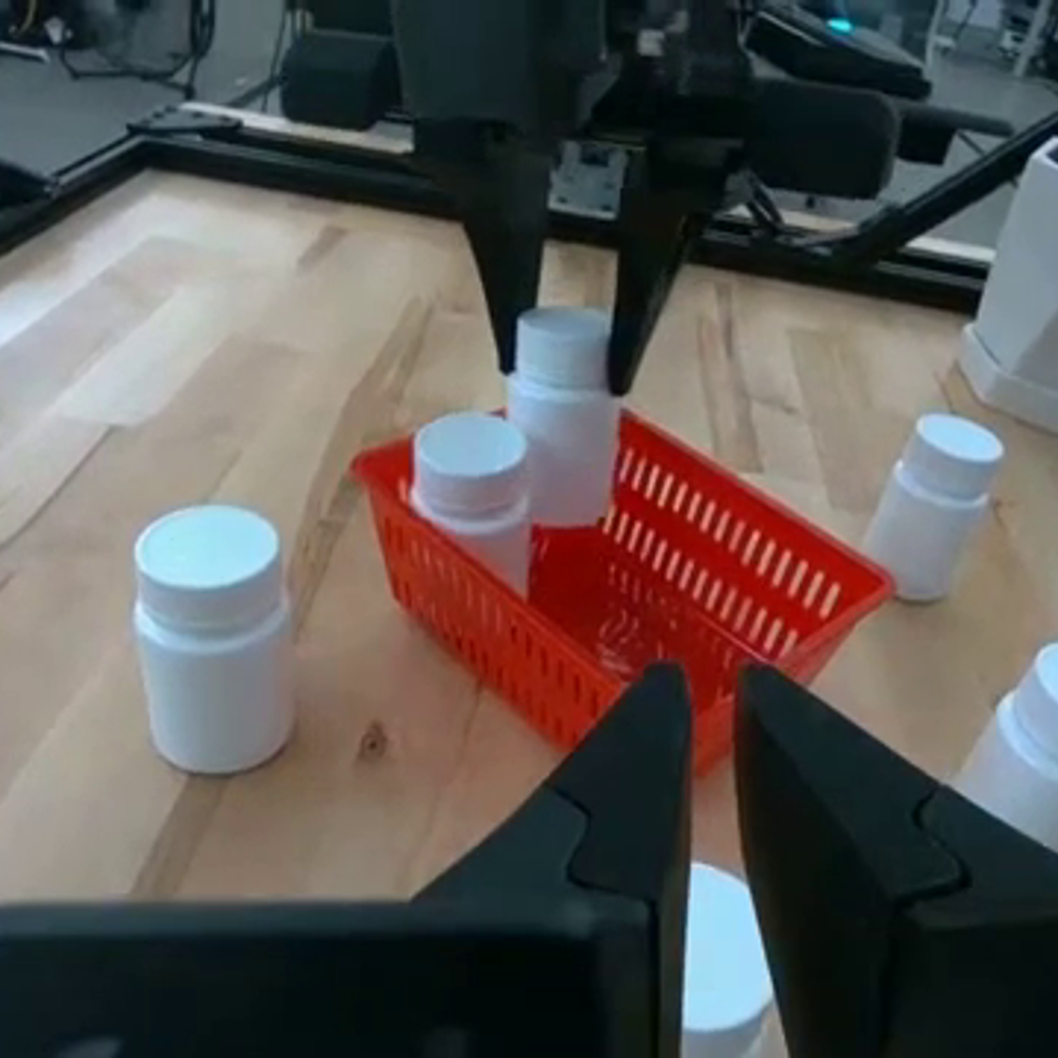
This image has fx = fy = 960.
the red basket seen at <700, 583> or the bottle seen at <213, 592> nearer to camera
It looks like the bottle is nearer.
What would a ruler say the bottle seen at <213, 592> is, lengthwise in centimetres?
8cm, roughly.
